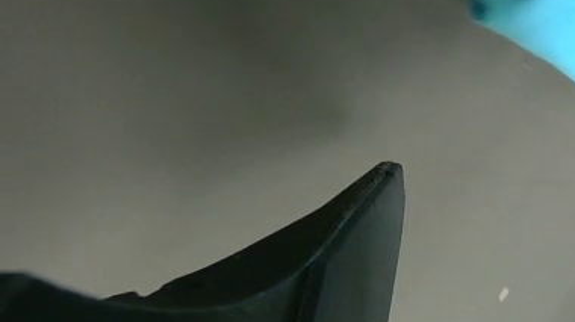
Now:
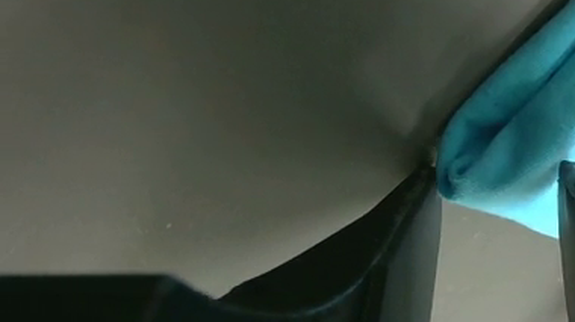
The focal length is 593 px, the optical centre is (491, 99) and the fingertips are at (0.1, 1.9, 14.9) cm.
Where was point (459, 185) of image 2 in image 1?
[489, 3]
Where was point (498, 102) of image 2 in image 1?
out of view
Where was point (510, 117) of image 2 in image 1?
out of view
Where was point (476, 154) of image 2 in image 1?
out of view
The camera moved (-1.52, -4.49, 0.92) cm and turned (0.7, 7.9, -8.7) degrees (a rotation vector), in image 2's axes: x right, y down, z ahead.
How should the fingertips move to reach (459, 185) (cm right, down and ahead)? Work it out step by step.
Match in image 1: (489, 3)
Lens distortion: small
With the camera's turn undone = (489, 3) rotated by (-0.7, -7.9, 8.7) degrees = (421, 4)
Disparity in y = 4 - 185 = -181 px
Pixels from centre = 4 - 99 = -95 px
Depth = (focal length · move down - pixels from centre · move ahead) / disparity = (593 · (-4.49) - (-95) · 0.92) / (-181) = (-2662.57 - (-87.4)) / (-181) = -2575.17 / (-181) = 14.2 cm
Right of the camera = (x - centre x) · depth / focal length = (459 - 491) · 14.2 / 593 = -0.8 cm
Down from the camera = (y - centre y) · depth / focal length = (185 - 99) · 14.2 / 593 = 2.1 cm
From the fingertips = (right, down, depth) - fingertips = (-0.8, 2.1, 14.2) - (0.1, 1.9, 14.9) = (-0.9, 0.2, -0.7) cm
If I closed now, would that point be between the fingertips? yes
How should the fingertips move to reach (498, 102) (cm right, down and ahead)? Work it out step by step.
Match in image 1: out of view, so can't triangulate
Depth by eye ≈ 13.9 cm
Right of the camera = (x - centre x) · depth / focal length = (498 - 491) · 13.9 / 593 = 0.2 cm
Down from the camera = (y - centre y) · depth / focal length = (102 - 99) · 13.9 / 593 = 0.1 cm
From the fingertips = (right, down, depth) - fingertips = (0.2, 0.1, 13.9) - (0.1, 1.9, 14.9) = (0.1, -1.8, -1.0) cm
If I closed now, would that point be between the fingertips? no
